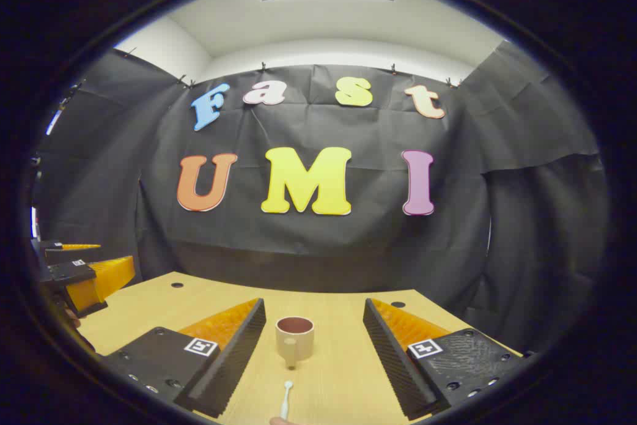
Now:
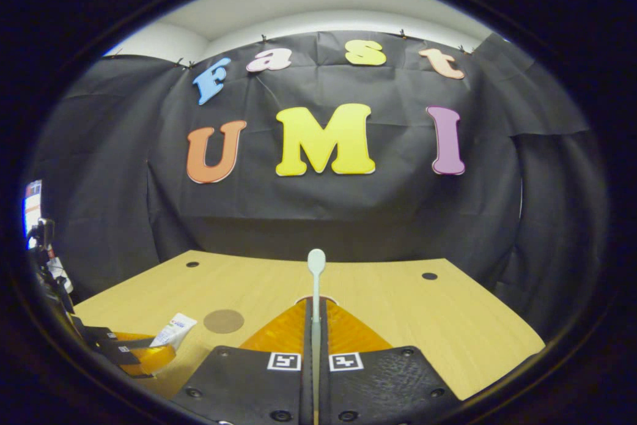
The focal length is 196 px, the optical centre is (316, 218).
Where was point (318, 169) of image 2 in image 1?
[300, 208]
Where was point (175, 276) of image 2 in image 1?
[159, 294]
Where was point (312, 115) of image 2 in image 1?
[298, 156]
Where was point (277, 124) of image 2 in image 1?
[265, 162]
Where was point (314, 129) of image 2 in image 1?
[299, 170]
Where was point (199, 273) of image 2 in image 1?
[183, 294]
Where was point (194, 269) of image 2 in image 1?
[178, 290]
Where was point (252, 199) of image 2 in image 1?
[237, 230]
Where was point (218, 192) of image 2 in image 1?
[206, 221]
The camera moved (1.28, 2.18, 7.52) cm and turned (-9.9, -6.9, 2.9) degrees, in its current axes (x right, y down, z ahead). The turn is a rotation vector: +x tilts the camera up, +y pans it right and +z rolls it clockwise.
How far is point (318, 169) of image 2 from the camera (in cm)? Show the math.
Match in image 1: (300, 208)
Lens distortion: too large to triangulate
Depth by eye ≈ 68.0 cm
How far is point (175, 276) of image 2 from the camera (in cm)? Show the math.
Match in image 1: (159, 294)
Lens distortion: too large to triangulate
Depth by eye ≈ 51.6 cm
